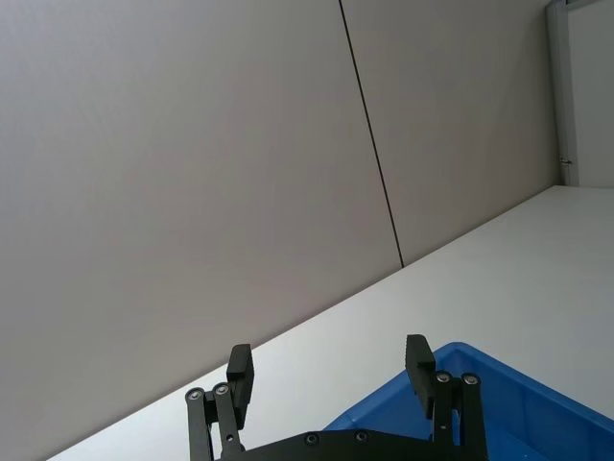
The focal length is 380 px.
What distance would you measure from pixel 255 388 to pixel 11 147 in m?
0.382

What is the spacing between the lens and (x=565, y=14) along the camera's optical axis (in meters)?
0.656

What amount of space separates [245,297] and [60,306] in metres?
0.222

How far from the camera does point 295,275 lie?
571mm

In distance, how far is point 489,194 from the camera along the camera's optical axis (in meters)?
0.726

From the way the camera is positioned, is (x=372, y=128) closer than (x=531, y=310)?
No

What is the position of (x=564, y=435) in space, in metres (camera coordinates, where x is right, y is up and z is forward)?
(0.181, -0.149, 0.265)

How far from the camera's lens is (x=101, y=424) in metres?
0.469

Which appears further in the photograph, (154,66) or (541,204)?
(541,204)

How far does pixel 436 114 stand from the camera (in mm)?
639

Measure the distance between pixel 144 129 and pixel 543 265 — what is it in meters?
0.576

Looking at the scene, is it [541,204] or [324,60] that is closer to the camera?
[324,60]

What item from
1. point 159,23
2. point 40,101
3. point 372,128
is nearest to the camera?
point 40,101

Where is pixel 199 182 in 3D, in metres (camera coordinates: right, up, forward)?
(-0.141, 0.054, 0.487)

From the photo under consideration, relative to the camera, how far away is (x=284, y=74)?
1.698 feet

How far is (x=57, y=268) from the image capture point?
42.3 centimetres

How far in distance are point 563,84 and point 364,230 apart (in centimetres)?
48.5

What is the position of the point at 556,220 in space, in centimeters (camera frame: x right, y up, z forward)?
(44.0, 0.8, 66.4)

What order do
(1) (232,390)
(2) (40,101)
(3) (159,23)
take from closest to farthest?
1. (1) (232,390)
2. (2) (40,101)
3. (3) (159,23)

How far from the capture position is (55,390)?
0.440 metres

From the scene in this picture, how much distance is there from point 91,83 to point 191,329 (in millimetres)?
324

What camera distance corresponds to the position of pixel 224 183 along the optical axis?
1.645 ft

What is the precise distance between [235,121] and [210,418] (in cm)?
41.3
